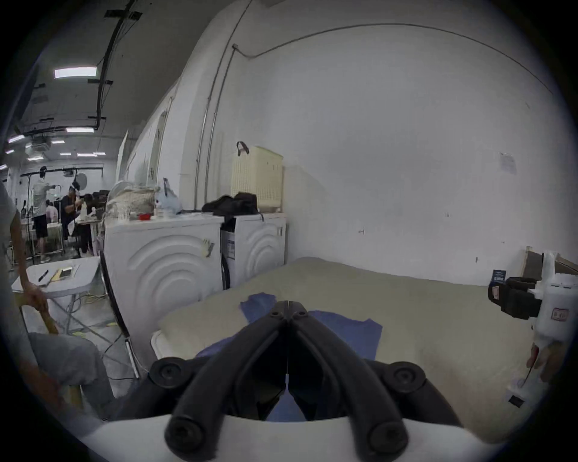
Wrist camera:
Q: Say whether point <394, 163> sits closer to the lens than point <304, 169> does. (yes/no)
A: Yes
Q: How much distance separates the camera from point <253, 265>? I need it in millimeters.
A: Approx. 1074 mm
Q: Which sits in front relative to the camera, point <306, 246> or point <361, 158>?
A: Point <361, 158>
Q: camera to point <150, 296> distance pls
I need it in millimeters.
A: Approx. 507 mm
Q: Find the distance between point <287, 174> and the camera. I need it in millimeters.
A: Approx. 1472 mm
